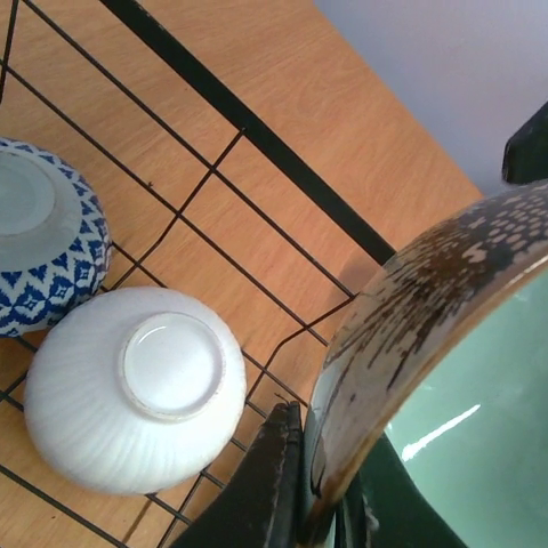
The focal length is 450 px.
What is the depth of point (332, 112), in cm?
55.4
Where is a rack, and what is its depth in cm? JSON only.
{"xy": [251, 130], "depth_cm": 23.4}
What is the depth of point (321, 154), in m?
0.507
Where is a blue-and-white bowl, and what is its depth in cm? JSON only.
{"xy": [33, 240], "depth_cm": 22.0}
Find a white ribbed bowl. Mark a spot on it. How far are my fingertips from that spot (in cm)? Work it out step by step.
Where the fingertips would meet: at (321, 428), depth ≈ 9.5 cm
White ribbed bowl: at (135, 387), depth ≈ 21.3 cm
Forward = object depth - fingertip depth = 21.3 - 9.5 = 11.8 cm
Right of the fingertips ≈ -8.8 cm
Down from the fingertips ≈ 2.2 cm
Straight-line distance = √(forward² + right² + down²) = √(11.8² + (-8.8)² + 2.2²) = 14.9 cm
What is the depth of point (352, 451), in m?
0.060
